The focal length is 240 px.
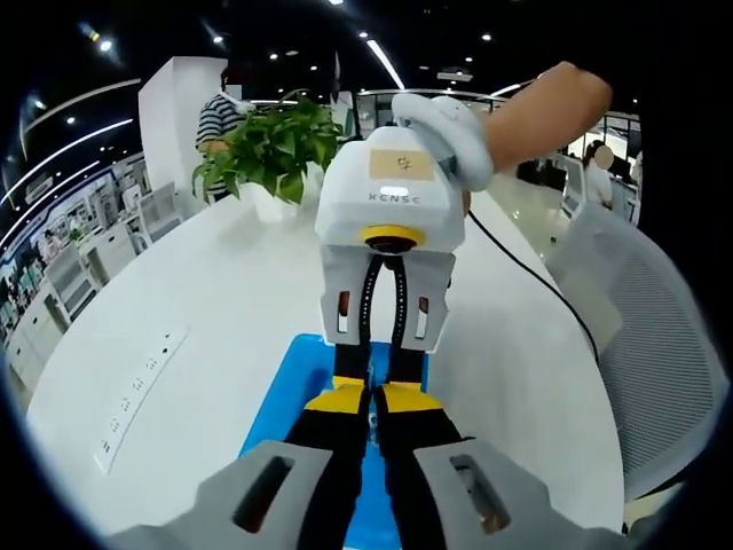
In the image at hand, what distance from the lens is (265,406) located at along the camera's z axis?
15.4 centimetres

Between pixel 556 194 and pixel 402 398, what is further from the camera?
pixel 556 194

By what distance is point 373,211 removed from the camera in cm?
8.8

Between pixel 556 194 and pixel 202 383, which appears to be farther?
pixel 556 194

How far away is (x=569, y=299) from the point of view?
0.311 meters

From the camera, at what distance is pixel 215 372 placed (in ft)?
0.762

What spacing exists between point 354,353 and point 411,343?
0.037m

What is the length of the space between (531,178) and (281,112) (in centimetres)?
528.4

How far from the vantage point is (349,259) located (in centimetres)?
15.0

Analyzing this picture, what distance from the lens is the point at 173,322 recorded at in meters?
0.301

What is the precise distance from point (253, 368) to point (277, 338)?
52 millimetres

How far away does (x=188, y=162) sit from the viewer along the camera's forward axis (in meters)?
1.966

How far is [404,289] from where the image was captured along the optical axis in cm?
15.1

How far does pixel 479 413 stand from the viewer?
186mm

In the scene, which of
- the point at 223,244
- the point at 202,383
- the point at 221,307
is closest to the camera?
the point at 202,383

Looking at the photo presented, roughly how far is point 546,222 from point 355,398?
346.9cm

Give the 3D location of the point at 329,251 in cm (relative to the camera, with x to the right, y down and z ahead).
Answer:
(-2.7, -1.5, 14.9)

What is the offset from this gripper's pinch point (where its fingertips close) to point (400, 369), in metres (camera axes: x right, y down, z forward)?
(0.015, 0.001, 0.029)

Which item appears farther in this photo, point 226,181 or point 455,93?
point 455,93

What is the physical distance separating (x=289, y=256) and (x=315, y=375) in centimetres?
28.5

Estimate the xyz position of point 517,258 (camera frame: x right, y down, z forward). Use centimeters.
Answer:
(27.4, -3.3, 39.7)

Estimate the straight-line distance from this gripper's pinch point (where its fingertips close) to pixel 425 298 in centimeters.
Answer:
6.3

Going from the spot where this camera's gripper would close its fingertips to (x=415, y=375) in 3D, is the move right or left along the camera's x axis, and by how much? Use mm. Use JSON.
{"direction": "right", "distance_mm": 24}

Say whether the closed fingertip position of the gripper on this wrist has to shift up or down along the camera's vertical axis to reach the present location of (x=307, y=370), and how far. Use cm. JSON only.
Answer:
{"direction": "down", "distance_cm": 3.5}

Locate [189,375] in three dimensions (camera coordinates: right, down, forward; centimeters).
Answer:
(-23.1, 12.6, 22.3)

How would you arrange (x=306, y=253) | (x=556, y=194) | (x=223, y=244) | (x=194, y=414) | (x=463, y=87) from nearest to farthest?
(x=194, y=414)
(x=306, y=253)
(x=223, y=244)
(x=556, y=194)
(x=463, y=87)

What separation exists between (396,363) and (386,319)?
15.6cm
